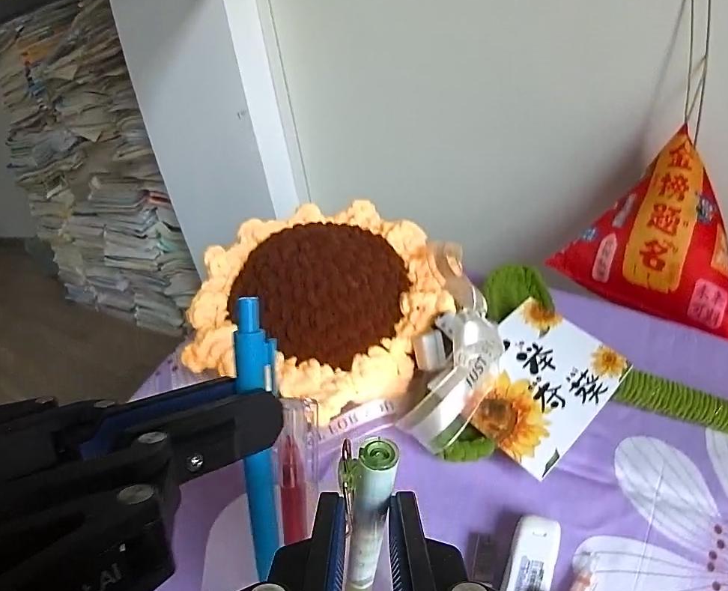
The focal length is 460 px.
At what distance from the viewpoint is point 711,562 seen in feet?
0.576

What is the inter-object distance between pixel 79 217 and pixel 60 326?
1.677 feet

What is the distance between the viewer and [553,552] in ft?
0.623

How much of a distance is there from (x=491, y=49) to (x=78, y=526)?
544 millimetres

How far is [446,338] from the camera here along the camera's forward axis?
0.285 meters

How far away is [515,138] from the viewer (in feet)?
1.674

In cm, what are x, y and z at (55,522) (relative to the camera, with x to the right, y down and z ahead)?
(-5.6, 3.7, 6.1)

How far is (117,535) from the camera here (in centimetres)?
6.4

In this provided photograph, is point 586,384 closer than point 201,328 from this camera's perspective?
Yes

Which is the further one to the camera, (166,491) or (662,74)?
(662,74)

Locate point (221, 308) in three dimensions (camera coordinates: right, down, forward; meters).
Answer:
(-0.105, 0.007, 0.331)

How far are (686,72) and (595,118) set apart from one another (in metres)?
0.126

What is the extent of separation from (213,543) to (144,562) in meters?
0.086

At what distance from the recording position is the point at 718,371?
0.927ft

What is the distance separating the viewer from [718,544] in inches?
7.18

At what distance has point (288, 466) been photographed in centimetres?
15.1

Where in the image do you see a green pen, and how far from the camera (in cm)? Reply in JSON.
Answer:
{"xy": [371, 512], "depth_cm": 10.8}

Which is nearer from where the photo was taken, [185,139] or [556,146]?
[556,146]
